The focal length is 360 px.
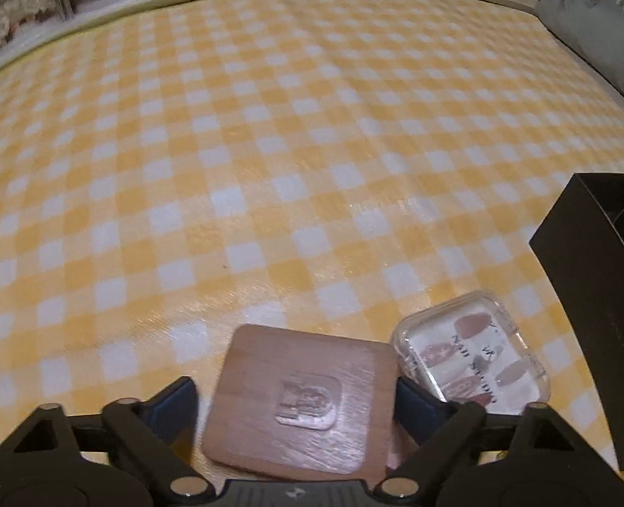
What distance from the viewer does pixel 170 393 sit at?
0.11 metres

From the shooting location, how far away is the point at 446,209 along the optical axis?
22.5 cm

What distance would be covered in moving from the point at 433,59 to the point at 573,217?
25.4 cm

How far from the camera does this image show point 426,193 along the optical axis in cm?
23.0

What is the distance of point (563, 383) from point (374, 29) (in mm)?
399

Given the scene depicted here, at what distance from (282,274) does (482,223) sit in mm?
138

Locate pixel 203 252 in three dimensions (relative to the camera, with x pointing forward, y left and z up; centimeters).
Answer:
(19.1, 5.9, 0.1)

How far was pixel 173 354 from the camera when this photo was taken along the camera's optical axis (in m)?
0.16

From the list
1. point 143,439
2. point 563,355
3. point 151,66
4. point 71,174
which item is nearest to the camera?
point 143,439

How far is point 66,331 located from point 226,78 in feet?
0.78

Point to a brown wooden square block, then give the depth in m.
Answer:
[303,397], 0.119 m

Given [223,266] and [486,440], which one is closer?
[486,440]

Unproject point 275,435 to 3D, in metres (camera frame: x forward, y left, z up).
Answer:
(0.110, 0.012, -0.061)

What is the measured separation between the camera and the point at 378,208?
0.22 m

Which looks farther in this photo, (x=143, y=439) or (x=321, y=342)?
(x=321, y=342)

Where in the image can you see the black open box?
[602, 313]

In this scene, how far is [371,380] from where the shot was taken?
0.405 feet

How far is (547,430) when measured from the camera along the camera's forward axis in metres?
0.07

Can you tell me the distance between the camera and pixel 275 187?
221mm
